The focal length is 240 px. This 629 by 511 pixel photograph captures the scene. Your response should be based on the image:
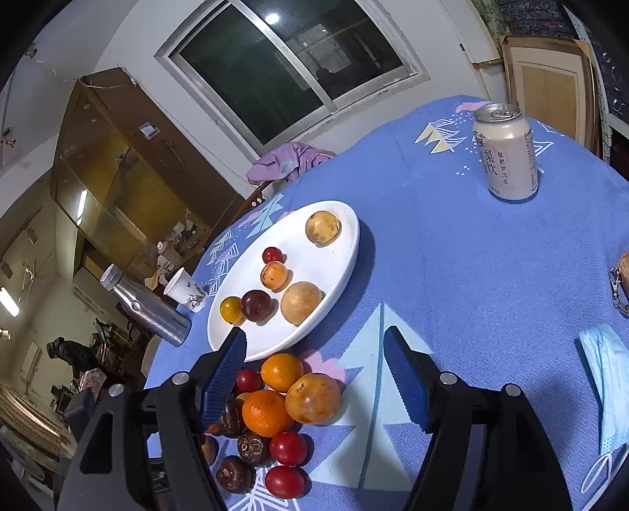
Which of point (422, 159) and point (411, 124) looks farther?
point (411, 124)

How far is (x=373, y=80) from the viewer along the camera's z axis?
102.7cm

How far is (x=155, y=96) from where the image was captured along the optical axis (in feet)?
3.212

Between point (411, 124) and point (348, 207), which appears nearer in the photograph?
point (348, 207)

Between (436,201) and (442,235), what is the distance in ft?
0.190

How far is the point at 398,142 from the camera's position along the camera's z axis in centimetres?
40.6

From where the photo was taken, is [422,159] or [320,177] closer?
[422,159]

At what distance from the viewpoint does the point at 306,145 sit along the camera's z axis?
3.458ft

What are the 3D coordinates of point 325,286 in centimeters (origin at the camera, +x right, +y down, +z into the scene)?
(1.0, 2.0, 26.9)

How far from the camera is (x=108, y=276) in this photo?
32.8 centimetres

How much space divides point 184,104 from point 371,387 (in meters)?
1.646

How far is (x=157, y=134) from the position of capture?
1.006m

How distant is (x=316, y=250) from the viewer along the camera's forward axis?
328mm

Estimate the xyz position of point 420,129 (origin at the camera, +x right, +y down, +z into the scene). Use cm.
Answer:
(20.6, -27.4, 38.8)

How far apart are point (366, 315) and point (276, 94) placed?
147.8cm

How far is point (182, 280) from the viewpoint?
43.9cm

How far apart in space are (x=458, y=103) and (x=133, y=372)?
13.249 feet

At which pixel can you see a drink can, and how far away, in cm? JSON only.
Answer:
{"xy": [507, 153], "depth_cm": 14.7}
